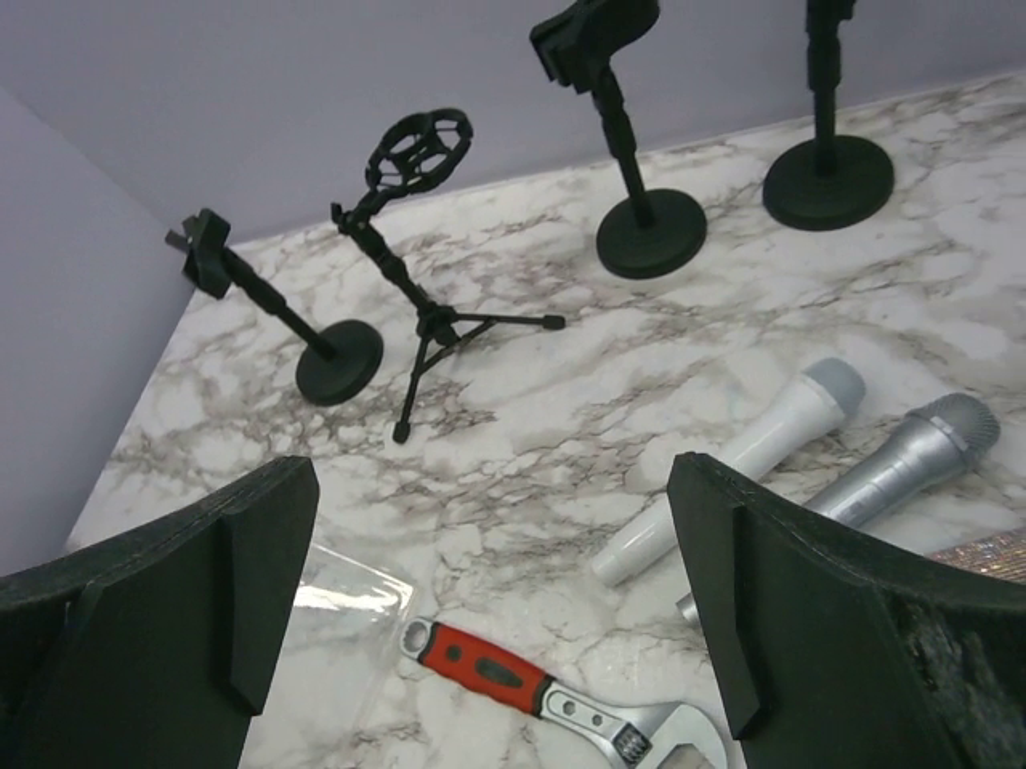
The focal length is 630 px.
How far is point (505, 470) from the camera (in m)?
0.555
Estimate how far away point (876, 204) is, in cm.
53.7
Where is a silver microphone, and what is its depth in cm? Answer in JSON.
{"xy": [941, 439], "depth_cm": 38.9}
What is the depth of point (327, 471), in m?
0.637
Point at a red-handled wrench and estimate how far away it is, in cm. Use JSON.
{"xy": [635, 737], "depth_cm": 39.8}
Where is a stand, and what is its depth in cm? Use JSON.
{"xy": [340, 361], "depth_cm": 69.1}
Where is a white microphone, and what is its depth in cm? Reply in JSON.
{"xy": [821, 399], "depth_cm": 43.1}
